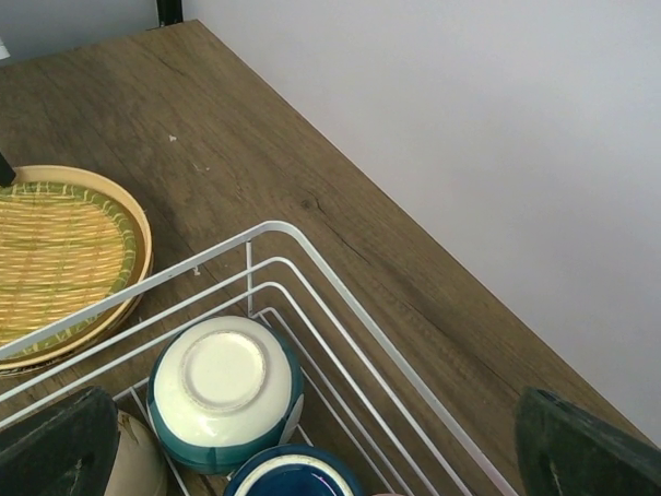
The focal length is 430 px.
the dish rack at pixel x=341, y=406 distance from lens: 36.2 centimetres
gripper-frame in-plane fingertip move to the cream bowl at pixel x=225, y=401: left 5.7 centimetres, down 12.7 centimetres
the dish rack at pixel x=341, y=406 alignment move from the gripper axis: right 2.3 centimetres, down 19.5 centimetres
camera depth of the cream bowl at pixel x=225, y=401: 27.3 centimetres
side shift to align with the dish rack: right 2.3 centimetres
